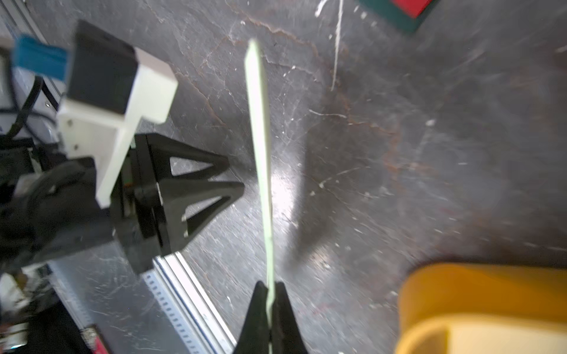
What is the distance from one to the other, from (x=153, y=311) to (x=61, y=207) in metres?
0.34

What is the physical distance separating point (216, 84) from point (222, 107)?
0.02 metres

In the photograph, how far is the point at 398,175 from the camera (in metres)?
0.16

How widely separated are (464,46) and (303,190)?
145 mm

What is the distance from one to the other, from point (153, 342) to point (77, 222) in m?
0.42

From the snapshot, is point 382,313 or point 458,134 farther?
point 382,313

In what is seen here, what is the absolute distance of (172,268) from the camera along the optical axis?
320 mm

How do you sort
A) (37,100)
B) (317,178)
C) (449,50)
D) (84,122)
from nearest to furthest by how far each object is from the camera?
(84,122) < (449,50) < (317,178) < (37,100)

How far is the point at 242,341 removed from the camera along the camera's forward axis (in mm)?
62

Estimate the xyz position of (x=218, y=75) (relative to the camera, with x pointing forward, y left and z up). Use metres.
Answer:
(0.200, 0.054, 0.096)

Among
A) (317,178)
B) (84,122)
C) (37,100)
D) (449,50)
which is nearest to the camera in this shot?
(84,122)

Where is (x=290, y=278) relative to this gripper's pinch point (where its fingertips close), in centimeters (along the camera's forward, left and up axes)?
(13.3, -1.9, -5.7)

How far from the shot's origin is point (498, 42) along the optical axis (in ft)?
0.39

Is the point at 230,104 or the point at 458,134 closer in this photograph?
the point at 458,134

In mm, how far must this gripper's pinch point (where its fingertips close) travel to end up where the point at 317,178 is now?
112

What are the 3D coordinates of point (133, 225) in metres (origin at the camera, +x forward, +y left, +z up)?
(0.138, 0.097, -0.031)

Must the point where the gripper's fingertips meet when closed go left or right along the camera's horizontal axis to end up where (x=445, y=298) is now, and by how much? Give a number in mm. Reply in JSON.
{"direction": "right", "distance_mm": 115}

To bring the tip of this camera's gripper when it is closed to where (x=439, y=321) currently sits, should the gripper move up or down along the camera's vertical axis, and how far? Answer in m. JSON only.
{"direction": "down", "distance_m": 0.032}

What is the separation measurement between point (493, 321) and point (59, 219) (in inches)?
10.79

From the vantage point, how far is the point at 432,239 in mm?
161

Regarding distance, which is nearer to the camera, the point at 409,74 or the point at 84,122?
the point at 84,122

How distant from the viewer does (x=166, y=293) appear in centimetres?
34.6

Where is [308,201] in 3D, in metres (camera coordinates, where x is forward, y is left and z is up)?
(0.195, -0.034, -0.022)

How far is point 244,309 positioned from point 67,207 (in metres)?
0.23

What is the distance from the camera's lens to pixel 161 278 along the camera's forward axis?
338 mm

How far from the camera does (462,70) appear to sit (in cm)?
12.9

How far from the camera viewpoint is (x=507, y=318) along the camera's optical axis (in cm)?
10.8
